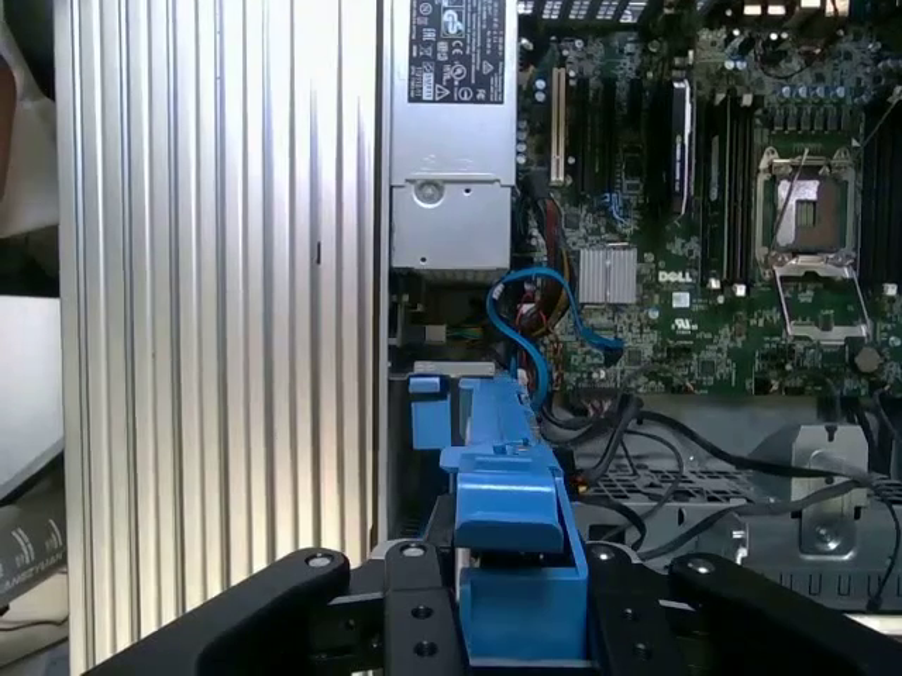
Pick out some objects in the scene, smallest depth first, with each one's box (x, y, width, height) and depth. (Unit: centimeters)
- blue cable: [486, 266, 137, 144]; 33.5 cm
- black cable: [638, 480, 222, 81]; 34.3 cm
- black cable: [581, 496, 66, 53]; 35.9 cm
- black cable: [513, 190, 16, 51]; 40.0 cm
- green motherboard: [517, 28, 385, 366]; 42.2 cm
- blue cable: [599, 193, 28, 32]; 42.5 cm
- black cable: [541, 400, 62, 31]; 43.4 cm
- black cable: [851, 400, 38, 75]; 44.1 cm
- black cable: [551, 415, 61, 30]; 44.4 cm

